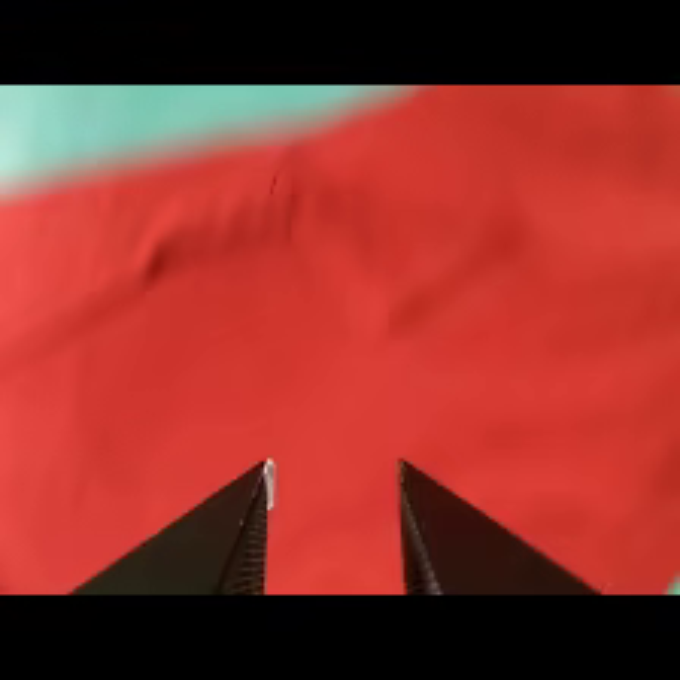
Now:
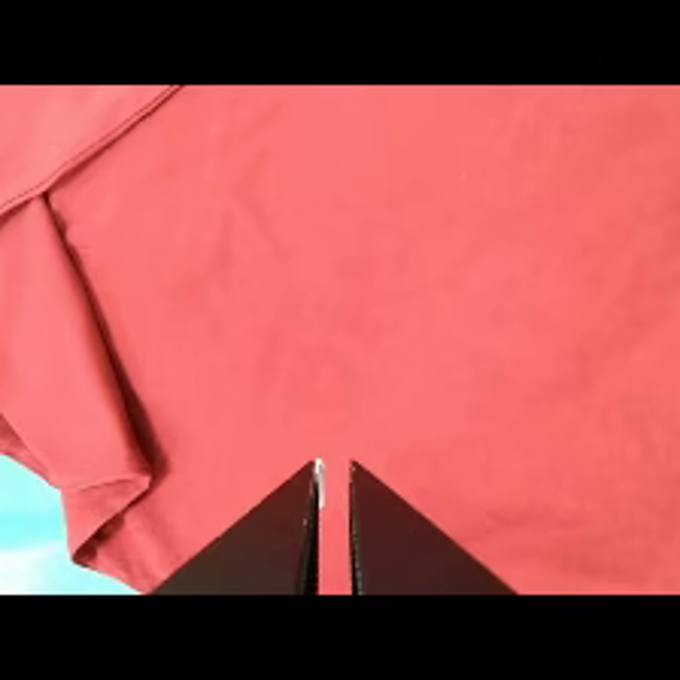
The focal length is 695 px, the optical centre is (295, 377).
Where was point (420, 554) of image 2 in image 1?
on the gripper
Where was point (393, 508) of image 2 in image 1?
on the gripper
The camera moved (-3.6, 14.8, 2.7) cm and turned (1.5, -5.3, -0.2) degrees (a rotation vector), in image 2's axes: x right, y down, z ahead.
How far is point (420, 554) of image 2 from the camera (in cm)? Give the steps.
Match in image 1: it moves with the camera, so can't triangulate
Depth by eye ≈ 11.8 cm
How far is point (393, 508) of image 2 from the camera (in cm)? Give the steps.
Match in image 1: it moves with the camera, so can't triangulate
Depth by eye ≈ 13.8 cm
